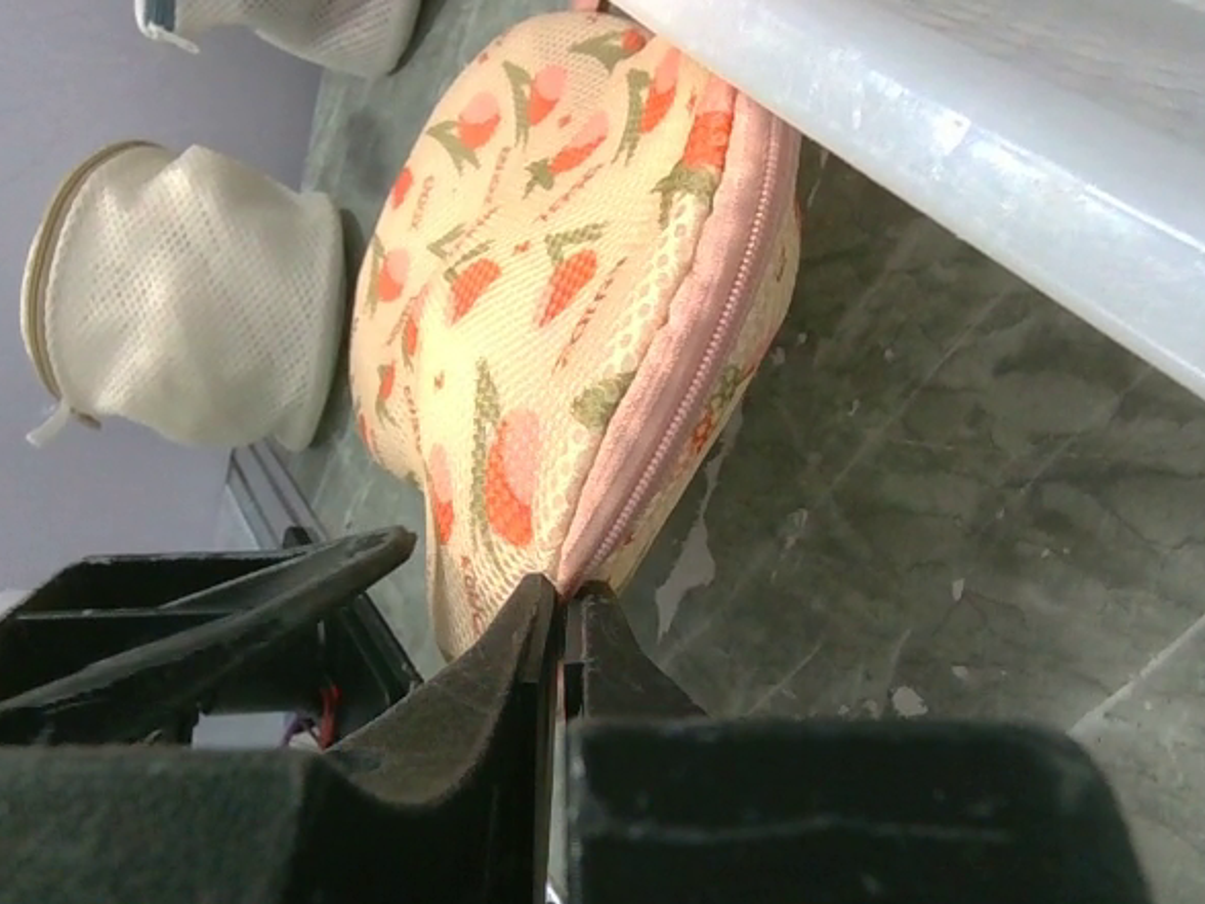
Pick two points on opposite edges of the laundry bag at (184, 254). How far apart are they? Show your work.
Actual size ≈ 15.9 cm
Edges: (181, 442), (186, 151)
Apparent size = sqrt((186 - 181)^2 + (442 - 151)^2) = 291 px
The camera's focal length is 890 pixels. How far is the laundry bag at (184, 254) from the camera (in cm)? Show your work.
Distance = focal length * actual size / apparent size = 890 * 15.9 / 291 = 48.6 cm
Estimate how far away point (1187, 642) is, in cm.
15.6
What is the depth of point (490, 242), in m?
0.172
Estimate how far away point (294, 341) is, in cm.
48.9
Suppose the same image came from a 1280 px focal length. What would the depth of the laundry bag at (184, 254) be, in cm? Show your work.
Distance = focal length * actual size / apparent size = 1280 * 15.9 / 291 = 69.9 cm
